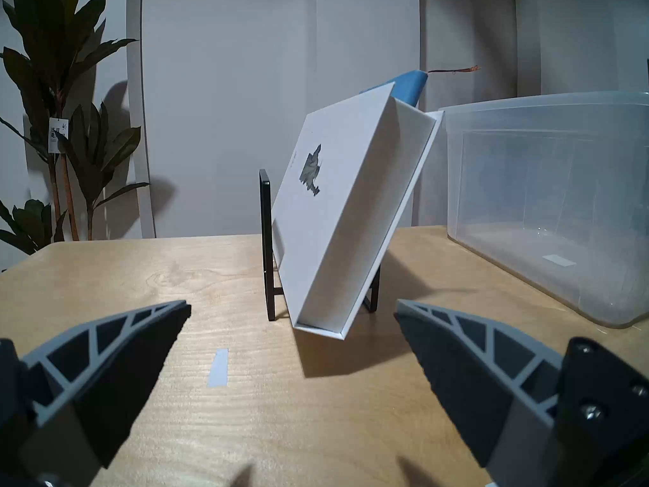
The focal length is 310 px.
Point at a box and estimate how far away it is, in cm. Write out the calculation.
Position in the image: (361, 151)
Opposite edges: (290, 317), (388, 84)
Span in pixels = sqrt((388 - 290)**2 + (317 - 84)**2) = 253 px
Physical span ~ 16.6 cm
Depth = focal length * physical span / span in pixels = 310 * 16.6 / 253 = 20.3 cm
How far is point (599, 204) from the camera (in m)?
0.254
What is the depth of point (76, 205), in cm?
121.4
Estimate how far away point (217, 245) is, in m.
0.514
